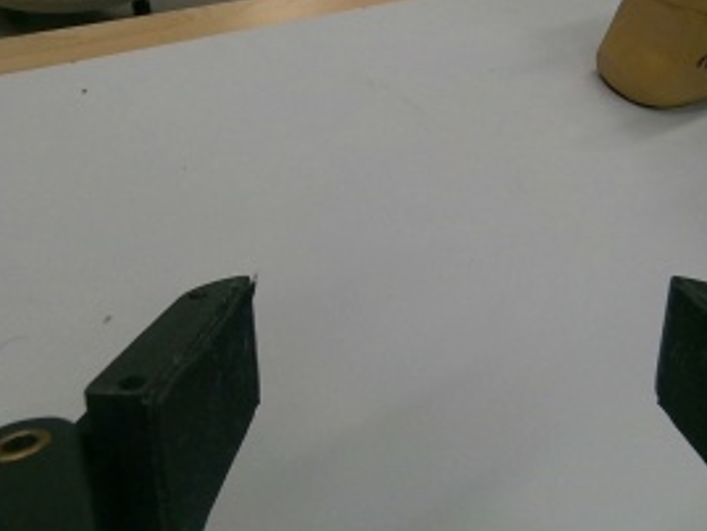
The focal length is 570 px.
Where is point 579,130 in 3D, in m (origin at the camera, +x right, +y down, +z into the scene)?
(0.131, -0.078, 0.323)

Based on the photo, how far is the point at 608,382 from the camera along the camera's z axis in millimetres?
206

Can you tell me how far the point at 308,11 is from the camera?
0.458m

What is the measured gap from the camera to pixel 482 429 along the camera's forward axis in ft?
0.633

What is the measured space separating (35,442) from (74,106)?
0.303m

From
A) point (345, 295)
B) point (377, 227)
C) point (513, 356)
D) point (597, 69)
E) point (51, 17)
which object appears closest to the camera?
point (513, 356)

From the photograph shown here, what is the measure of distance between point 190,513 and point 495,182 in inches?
9.68

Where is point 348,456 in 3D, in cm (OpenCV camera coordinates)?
(-0.1, 6.3, 18.7)

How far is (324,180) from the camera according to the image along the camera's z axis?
0.286m

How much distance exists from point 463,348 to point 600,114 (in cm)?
20.1

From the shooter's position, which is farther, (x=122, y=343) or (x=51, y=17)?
(x=51, y=17)

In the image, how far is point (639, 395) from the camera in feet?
0.663

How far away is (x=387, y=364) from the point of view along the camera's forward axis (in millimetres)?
212

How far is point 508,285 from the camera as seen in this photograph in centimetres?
23.9

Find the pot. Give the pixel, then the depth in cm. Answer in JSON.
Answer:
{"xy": [684, 32], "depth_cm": 30.7}

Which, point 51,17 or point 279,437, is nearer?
point 279,437

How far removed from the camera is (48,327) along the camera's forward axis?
223 millimetres

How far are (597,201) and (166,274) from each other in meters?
0.207
